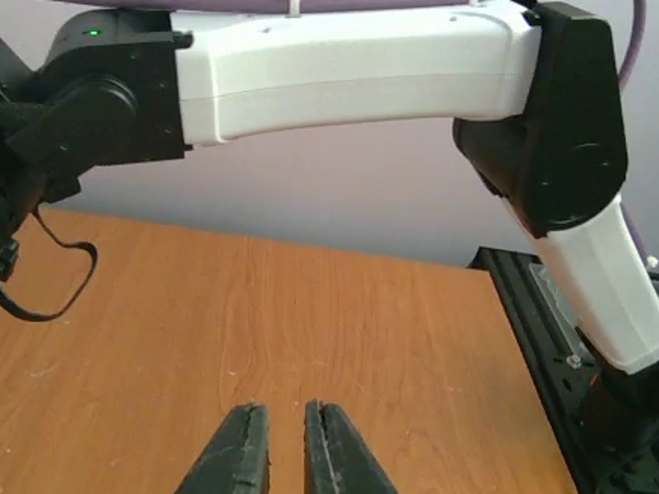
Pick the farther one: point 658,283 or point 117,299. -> point 658,283
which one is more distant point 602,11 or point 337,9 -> point 602,11
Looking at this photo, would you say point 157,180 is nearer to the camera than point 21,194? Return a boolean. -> false
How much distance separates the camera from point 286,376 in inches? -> 23.2
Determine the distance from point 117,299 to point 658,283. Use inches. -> 29.0
